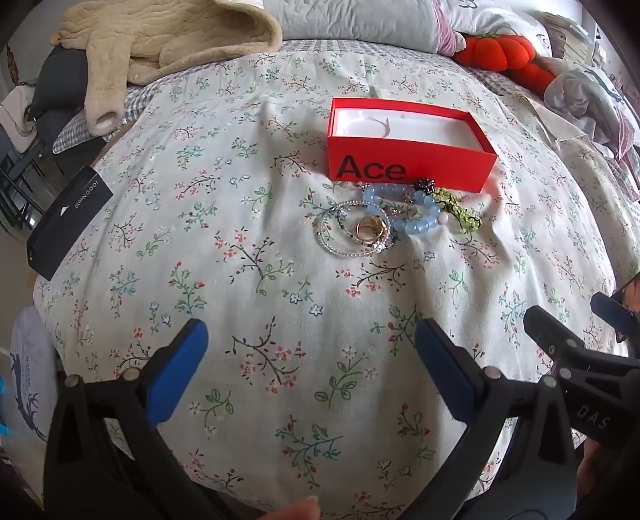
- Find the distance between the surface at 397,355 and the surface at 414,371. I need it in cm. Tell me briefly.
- 2 cm or so.
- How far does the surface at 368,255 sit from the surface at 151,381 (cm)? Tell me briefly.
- About 19 cm.
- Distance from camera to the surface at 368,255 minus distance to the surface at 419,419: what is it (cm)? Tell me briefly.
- The surface at 368,255 is 8 cm farther back.
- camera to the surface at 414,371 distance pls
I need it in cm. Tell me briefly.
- That's 15 cm.
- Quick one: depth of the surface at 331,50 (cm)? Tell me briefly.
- The camera is 44 cm from the surface at 331,50.
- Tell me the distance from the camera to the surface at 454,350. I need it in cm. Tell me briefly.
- It's about 8 cm away.
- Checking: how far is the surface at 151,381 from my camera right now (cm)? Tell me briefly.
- Roughly 6 cm from the viewpoint.
